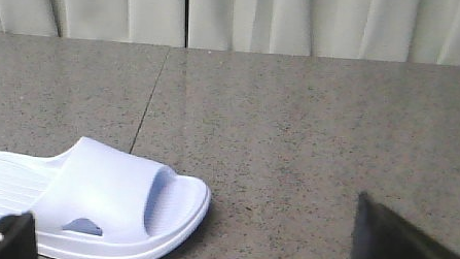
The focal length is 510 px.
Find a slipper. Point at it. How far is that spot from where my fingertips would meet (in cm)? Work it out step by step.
Where the fingertips would meet: at (195, 247), depth: about 11.7 cm
Slipper: at (109, 207), depth: about 39.9 cm
Forward = object depth - fingertip depth = 39.9 - 11.7 = 28.2 cm
Right of the fingertips: about -6.1 cm
Down from the fingertips: about 4.7 cm
Total distance = sqrt(forward^2 + right^2 + down^2) = sqrt(28.2^2 + (-6.1)^2 + 4.7^2) = 29.2 cm
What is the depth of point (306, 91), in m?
0.671
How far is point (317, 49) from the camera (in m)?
0.776
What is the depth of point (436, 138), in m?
0.576
